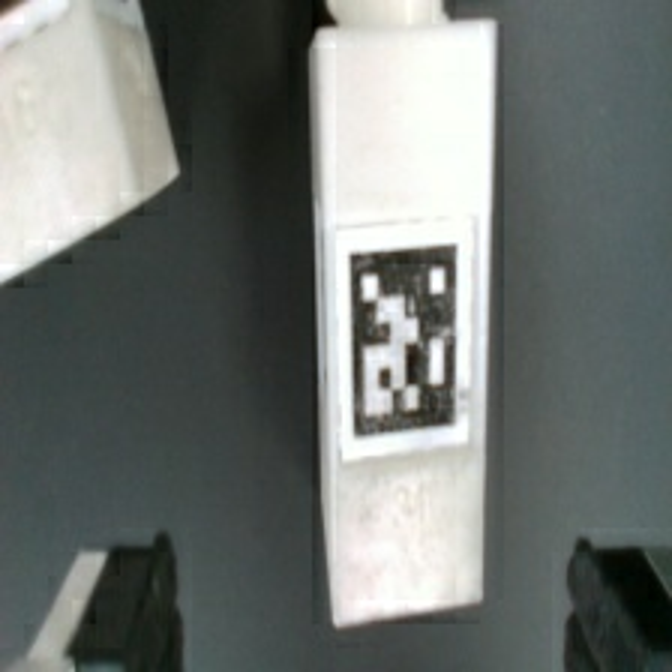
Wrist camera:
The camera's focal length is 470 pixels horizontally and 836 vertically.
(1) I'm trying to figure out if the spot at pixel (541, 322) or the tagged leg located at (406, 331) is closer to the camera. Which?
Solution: the tagged leg located at (406, 331)
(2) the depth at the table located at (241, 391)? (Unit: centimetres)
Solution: 11.5 cm
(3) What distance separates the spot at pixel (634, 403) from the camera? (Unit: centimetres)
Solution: 12.8 cm
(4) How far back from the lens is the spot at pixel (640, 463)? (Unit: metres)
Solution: 0.131 m
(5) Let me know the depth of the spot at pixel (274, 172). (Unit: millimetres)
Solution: 108 mm
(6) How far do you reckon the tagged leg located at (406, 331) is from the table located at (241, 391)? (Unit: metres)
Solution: 0.048 m
